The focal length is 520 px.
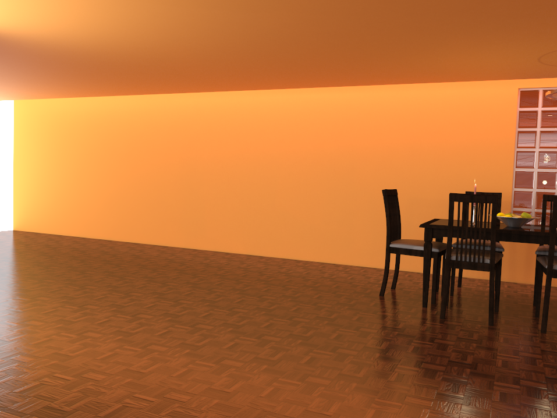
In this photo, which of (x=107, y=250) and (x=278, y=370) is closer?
(x=278, y=370)

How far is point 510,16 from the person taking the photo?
2.61 metres

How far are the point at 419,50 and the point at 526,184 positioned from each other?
1.92m

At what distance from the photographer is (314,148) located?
210 inches

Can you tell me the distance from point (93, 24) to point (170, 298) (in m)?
1.81

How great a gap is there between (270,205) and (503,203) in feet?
7.57

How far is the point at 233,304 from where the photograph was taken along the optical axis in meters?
3.47

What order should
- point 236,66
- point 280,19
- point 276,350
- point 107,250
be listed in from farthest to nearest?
point 107,250 > point 236,66 > point 280,19 > point 276,350

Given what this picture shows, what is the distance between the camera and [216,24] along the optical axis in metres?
2.93

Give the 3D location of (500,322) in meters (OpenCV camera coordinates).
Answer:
(1.40, 0.71, 3.24)

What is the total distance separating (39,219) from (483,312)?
5838 mm

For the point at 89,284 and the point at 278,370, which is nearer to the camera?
the point at 278,370

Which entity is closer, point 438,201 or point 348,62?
point 348,62

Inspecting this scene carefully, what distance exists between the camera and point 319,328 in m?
2.97

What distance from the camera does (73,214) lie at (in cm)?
675

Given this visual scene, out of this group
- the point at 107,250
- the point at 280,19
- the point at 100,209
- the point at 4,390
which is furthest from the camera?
the point at 100,209

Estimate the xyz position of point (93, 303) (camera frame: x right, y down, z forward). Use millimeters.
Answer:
(-1201, 614, 3361)

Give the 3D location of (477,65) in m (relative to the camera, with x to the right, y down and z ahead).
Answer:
(1.43, -1.03, 3.70)

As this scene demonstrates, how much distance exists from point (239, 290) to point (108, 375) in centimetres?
175

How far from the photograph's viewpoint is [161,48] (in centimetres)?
354

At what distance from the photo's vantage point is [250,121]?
18.4 feet

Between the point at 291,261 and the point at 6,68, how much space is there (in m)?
3.16

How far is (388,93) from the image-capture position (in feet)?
16.3
